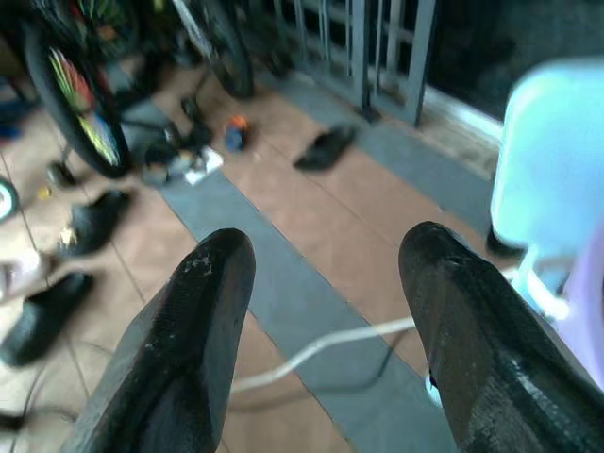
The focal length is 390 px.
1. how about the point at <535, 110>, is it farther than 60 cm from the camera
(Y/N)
N.
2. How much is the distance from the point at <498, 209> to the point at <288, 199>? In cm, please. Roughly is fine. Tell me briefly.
Looks like 73 cm.
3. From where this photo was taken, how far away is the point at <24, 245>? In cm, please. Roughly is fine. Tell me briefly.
The depth is 107 cm.
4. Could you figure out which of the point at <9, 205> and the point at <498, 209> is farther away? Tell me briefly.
The point at <9, 205> is deeper.
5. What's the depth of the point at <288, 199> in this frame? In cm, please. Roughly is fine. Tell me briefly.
It's 105 cm away.
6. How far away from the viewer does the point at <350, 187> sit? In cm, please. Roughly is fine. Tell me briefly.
I'd estimate 105 cm.
